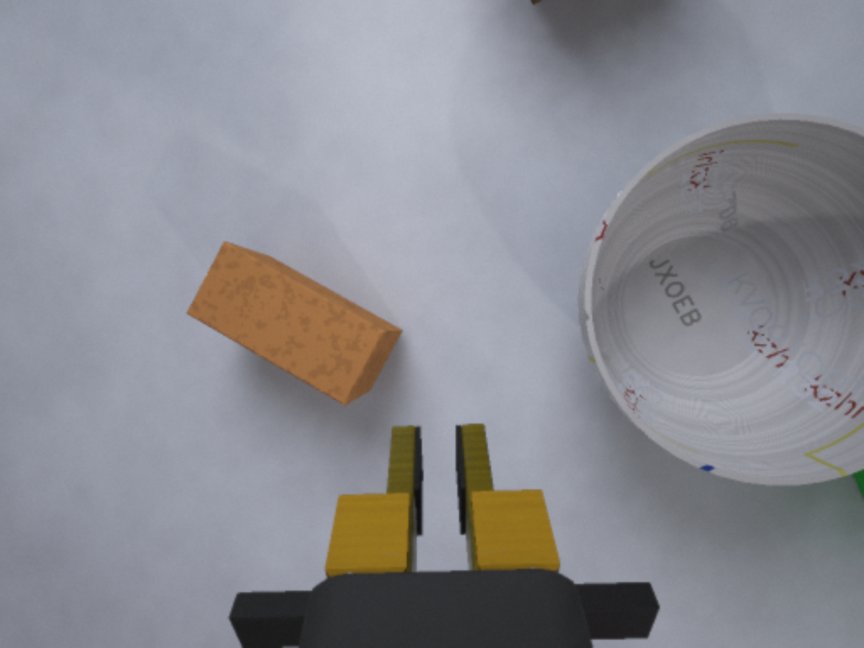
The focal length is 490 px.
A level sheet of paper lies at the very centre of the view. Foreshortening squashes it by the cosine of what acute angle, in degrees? approximately 6 deg
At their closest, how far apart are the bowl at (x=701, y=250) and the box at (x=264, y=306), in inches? approximately 3 in
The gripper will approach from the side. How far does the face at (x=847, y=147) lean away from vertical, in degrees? approximately 3 deg
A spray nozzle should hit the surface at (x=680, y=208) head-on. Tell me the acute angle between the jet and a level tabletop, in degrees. approximately 40 deg
